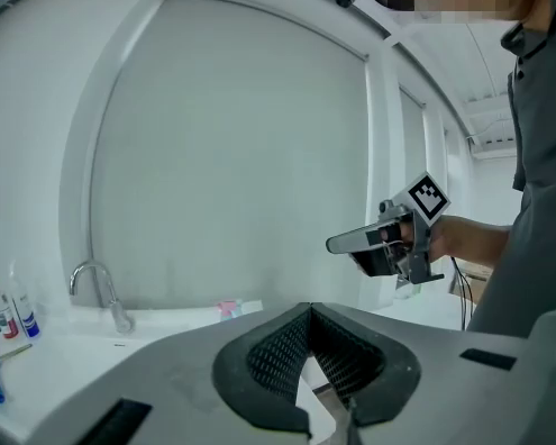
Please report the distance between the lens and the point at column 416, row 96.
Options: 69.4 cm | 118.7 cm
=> 118.7 cm
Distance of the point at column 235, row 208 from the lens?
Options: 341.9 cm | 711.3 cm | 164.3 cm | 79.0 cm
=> 79.0 cm
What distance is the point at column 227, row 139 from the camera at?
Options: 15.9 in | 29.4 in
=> 29.4 in
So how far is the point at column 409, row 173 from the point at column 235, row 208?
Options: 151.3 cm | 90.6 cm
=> 151.3 cm
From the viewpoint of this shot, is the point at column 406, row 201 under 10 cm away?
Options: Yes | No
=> No
